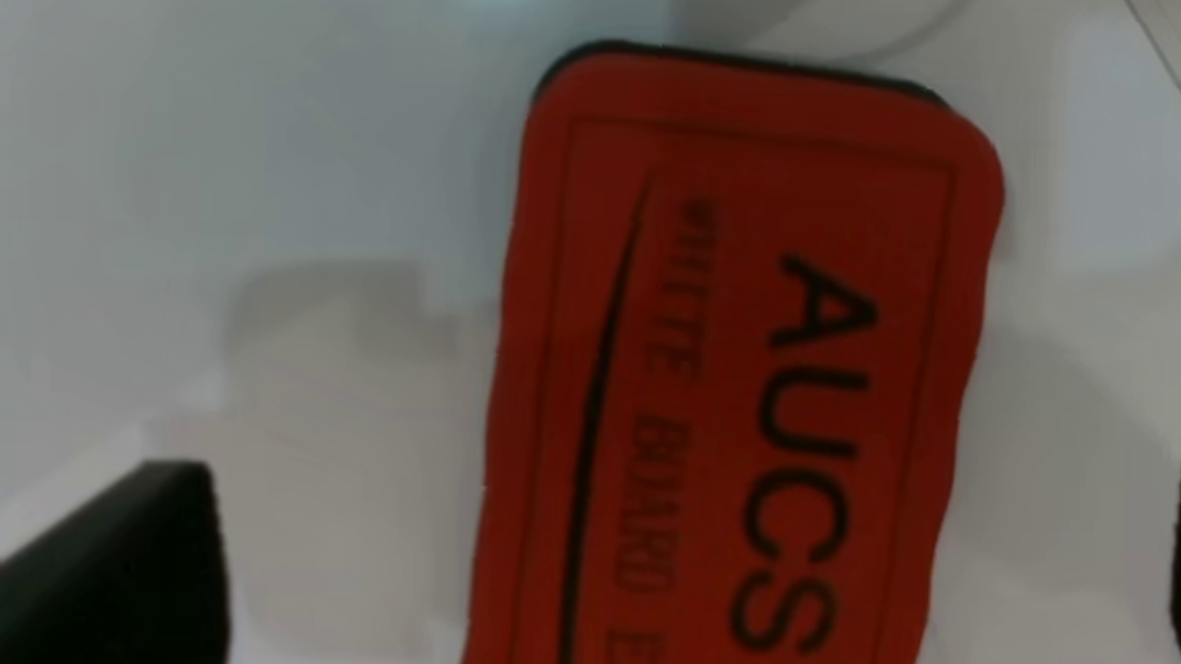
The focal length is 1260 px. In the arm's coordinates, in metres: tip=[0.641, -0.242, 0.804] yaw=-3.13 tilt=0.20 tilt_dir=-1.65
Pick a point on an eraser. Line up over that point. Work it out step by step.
Eraser: at (724, 396)
Spot straight below the gripper: (671, 369)
Offset right in the image ~ 0.007 m
Offset up in the image ~ -0.003 m
Image right, in the arm's axes = (cos(yaw), sin(yaw)) = (cos(-3.13), sin(-3.13)) = (-1.000, -0.012)
Image up, in the arm's axes = (-sin(yaw), cos(yaw)) = (0.012, -1.000)
Move = offset right * image right + offset up * image up = 0.007 * (-1.000, -0.012) + (-0.003) * (0.012, -1.000) = (-0.007, 0.003) m
Target = tip + move = (0.641, -0.242) + (-0.007, 0.003) = (0.634, -0.239) m
Distance to move = sqrt((-0.007)**2 + 0.003**2) = 0.008 m
Lined up before the move (within 0.02 m)? 0.008 < 0.02, so yes
